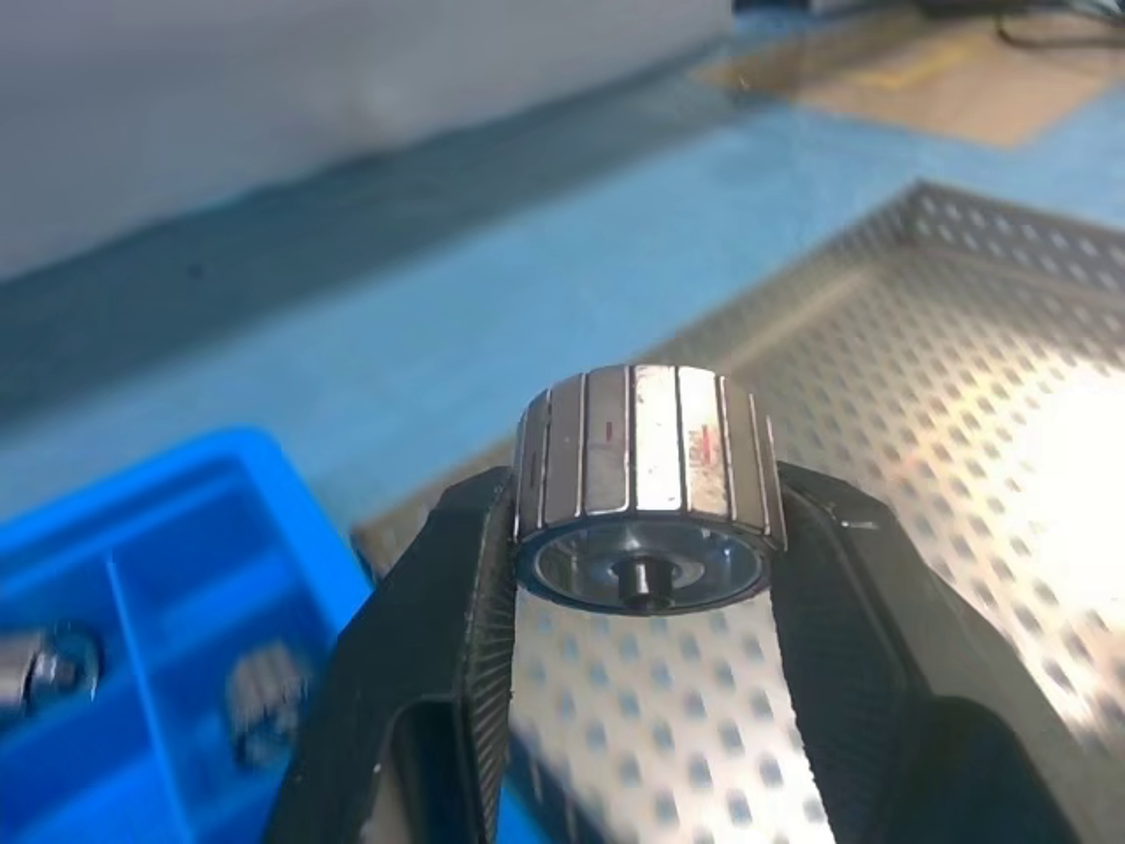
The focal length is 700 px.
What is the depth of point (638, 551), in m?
0.095
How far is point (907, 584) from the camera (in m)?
0.072
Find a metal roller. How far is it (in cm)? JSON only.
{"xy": [644, 484], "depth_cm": 8.7}
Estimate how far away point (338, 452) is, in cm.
33.1
